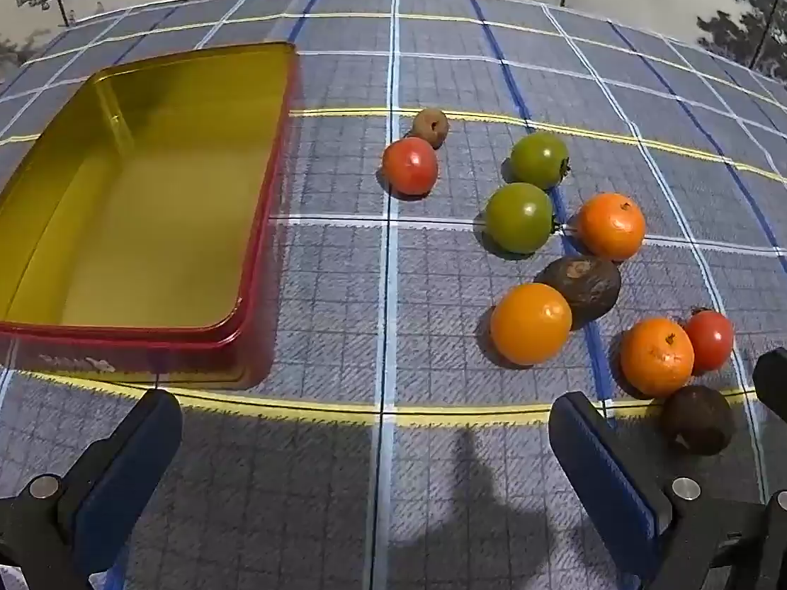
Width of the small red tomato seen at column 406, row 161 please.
31 mm
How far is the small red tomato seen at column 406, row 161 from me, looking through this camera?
234 mm
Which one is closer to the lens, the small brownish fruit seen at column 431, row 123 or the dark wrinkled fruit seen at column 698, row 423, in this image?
the dark wrinkled fruit
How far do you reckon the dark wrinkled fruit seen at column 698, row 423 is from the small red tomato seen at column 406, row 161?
198 mm
